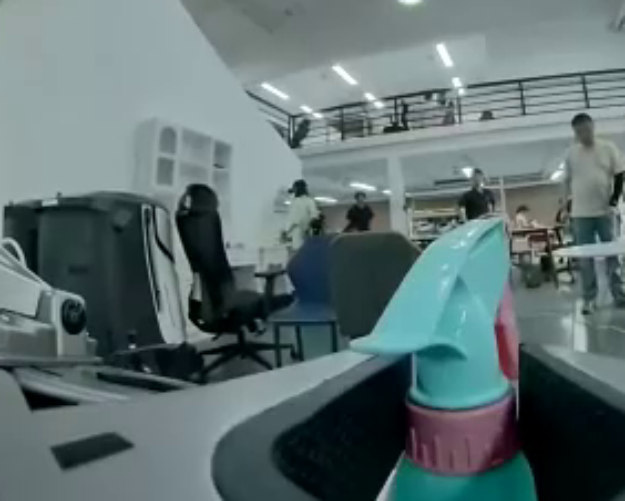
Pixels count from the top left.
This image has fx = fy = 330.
The camera's distance to the spot at (x=513, y=32) comes out to 4.7 metres.
From the lens, the spot at (x=360, y=273) is about 1.2 metres away.
Of the spot at (x=568, y=36) and the spot at (x=364, y=307), the camera is farther from the spot at (x=568, y=36).
Between the spot at (x=335, y=29) and the spot at (x=247, y=253), the lens is nearest to the spot at (x=247, y=253).
The z-distance from the camera to the spot at (x=606, y=169) is 1.8 metres.
The distance from the spot at (x=364, y=307) to the spot at (x=568, y=36) is 6.5 metres.
